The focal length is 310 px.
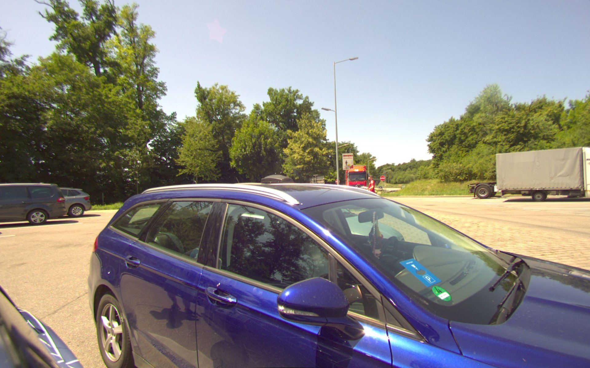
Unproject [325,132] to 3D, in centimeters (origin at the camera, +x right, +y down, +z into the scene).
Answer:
(274, -384, 2422)

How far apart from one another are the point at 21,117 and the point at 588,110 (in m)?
55.1

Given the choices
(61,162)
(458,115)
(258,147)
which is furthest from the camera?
(458,115)

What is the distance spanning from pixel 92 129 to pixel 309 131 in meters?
17.5

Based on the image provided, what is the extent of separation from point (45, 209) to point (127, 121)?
67.6ft

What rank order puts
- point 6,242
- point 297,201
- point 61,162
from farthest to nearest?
point 61,162 > point 6,242 > point 297,201

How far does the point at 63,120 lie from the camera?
2399cm

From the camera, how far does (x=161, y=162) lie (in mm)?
41146

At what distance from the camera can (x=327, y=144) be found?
24.3 metres

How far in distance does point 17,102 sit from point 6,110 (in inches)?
44.9

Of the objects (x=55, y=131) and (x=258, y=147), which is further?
(x=258, y=147)

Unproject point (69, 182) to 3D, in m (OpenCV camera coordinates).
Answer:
(-19.20, -0.07, 26.69)

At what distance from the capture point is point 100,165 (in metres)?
24.7

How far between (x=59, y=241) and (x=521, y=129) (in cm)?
4198

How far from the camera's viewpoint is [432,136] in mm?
49208

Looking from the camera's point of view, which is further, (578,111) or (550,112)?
(550,112)

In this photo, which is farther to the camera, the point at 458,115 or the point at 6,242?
the point at 458,115

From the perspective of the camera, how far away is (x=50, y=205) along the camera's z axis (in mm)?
12937

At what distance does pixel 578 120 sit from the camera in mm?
35834

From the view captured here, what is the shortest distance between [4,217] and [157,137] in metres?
28.1

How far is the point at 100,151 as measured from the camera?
85.0ft

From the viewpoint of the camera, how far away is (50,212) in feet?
42.5

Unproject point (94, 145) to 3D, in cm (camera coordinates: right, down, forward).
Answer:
(-1749, -328, 2735)
